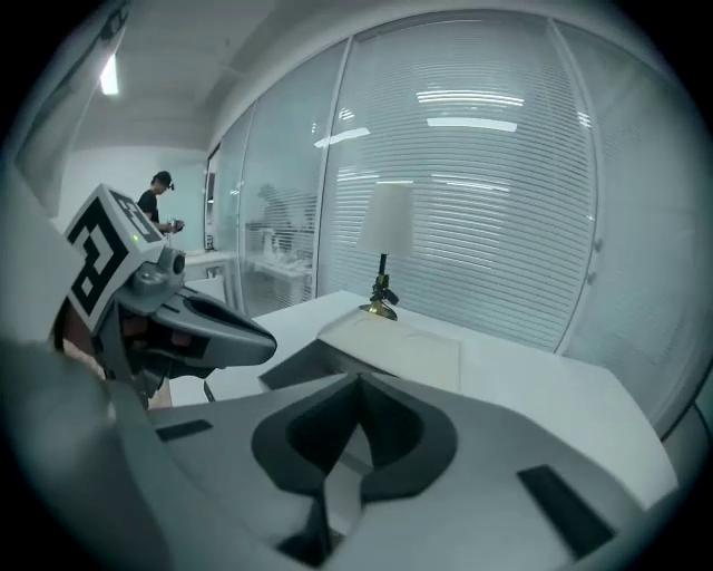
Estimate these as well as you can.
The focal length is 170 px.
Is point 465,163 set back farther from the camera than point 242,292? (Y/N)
N
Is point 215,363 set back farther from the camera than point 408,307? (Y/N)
N
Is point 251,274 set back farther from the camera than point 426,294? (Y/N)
Y
